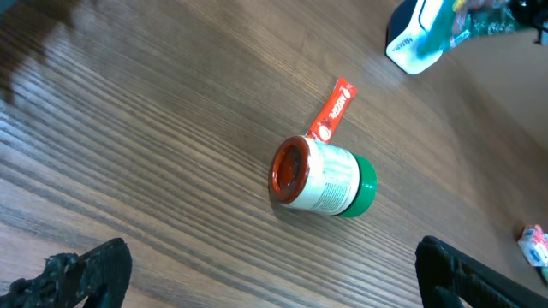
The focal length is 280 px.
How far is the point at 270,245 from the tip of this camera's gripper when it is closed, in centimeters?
16.8

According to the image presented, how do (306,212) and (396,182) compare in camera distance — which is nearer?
(306,212)

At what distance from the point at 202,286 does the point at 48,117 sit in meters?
0.166

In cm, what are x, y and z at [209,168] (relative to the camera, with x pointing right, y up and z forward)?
(-5.8, -1.3, 24.7)

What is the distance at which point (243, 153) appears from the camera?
10.67 inches

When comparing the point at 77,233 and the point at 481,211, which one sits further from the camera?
the point at 481,211

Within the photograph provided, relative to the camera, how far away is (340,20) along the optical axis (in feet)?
1.459

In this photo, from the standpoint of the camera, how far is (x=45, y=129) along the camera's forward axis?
0.627 ft

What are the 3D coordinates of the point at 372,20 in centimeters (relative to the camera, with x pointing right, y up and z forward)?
(17.7, 24.5, 50.5)

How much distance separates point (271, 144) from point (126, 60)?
15.2 centimetres

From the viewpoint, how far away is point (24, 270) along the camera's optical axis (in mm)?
164

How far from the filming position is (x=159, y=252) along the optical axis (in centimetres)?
20.6

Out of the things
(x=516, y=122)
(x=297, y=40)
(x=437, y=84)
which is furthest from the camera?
(x=516, y=122)

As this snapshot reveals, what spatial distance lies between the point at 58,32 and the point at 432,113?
0.558 metres

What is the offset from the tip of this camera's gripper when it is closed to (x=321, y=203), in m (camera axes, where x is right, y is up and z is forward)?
(0.041, -0.008, 0.143)

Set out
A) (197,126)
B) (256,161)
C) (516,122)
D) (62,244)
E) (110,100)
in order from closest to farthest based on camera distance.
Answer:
(62,244) → (110,100) → (197,126) → (256,161) → (516,122)

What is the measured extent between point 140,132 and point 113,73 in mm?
55

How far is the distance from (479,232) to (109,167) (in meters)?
0.564

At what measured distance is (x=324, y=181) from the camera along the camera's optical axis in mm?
234

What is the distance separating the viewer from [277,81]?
0.326 m

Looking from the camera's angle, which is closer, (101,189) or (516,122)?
(101,189)

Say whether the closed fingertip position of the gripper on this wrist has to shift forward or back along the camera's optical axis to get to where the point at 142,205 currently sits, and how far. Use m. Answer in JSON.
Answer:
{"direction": "forward", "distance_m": 0.114}

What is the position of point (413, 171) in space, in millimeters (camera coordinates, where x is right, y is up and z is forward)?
(212, -26, 424)

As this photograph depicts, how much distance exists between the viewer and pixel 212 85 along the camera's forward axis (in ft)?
0.905

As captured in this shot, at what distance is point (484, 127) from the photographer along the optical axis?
0.642 meters

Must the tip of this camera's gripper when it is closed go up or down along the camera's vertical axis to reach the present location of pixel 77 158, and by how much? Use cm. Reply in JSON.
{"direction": "up", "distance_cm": 3.1}

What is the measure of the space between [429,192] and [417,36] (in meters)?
0.255
